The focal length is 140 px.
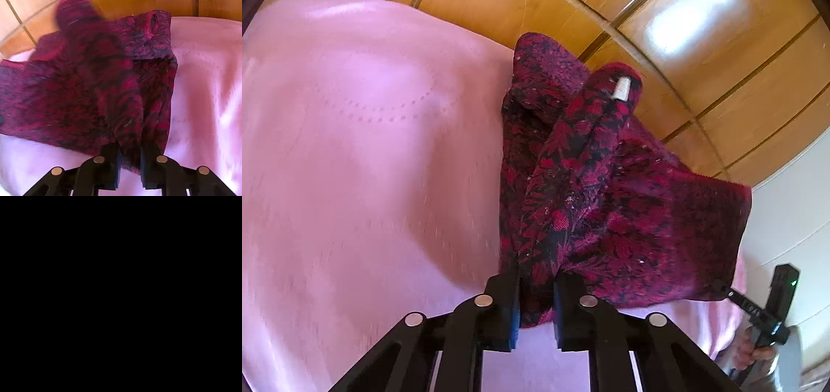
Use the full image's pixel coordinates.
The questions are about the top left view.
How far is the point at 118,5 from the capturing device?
43.0cm

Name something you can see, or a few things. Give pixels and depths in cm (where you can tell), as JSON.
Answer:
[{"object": "garment", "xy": [83, 89]}, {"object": "pink cloth", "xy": [229, 84], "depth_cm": 17.4}]

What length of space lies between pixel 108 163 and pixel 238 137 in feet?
0.57

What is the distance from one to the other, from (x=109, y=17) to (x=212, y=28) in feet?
1.24

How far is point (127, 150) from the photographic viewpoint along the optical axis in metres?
0.10

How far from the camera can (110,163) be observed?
77 millimetres

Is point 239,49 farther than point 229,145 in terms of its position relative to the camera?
Yes

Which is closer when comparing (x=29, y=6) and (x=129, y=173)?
(x=129, y=173)

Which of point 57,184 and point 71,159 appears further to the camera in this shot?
point 71,159

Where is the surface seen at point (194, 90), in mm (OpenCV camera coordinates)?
(114, -12, 193)

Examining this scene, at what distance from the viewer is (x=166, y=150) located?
6.19 inches

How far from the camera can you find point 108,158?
0.265ft

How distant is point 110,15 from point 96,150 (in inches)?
19.28

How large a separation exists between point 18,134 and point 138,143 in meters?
0.26

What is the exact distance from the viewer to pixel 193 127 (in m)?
0.16

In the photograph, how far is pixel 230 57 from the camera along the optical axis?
0.20 m

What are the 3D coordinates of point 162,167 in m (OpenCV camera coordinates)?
(0.023, 0.040, 0.069)

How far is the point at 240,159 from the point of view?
0.11 m
